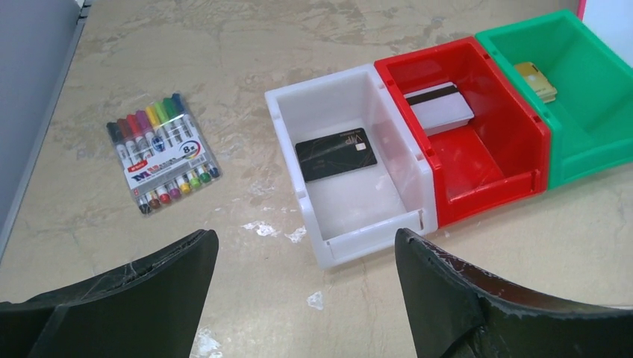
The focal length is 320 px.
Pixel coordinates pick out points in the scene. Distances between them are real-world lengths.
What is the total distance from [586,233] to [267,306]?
1.095 ft

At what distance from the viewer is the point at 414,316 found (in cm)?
11.7

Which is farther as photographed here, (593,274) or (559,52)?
(559,52)

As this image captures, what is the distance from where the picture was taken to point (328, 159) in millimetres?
376

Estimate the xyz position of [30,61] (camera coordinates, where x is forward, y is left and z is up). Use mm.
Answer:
(465, 425, 176)

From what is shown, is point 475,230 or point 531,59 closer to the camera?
point 475,230

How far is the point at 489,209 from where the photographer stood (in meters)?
0.316

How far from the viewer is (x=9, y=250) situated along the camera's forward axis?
35.0 centimetres

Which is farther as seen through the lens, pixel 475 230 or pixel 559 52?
pixel 559 52

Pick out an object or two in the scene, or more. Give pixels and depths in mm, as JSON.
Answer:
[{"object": "red bin", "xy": [493, 198], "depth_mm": 309}, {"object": "silver-grey card", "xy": [440, 107], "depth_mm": 381}, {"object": "black card", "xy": [335, 153], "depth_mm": 379}, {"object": "white bin", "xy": [287, 142], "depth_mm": 301}, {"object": "marker pack", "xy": [160, 153], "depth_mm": 381}]

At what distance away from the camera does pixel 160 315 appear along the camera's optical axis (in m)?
0.095

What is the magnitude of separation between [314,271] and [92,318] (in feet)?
0.880

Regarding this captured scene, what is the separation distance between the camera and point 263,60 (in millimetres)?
460

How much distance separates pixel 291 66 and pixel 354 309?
32.8 centimetres

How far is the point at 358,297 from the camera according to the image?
1.021 ft

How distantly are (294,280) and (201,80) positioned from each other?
0.306 m

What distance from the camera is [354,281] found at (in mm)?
318

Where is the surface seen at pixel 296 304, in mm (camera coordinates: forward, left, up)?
(311, 24, -119)
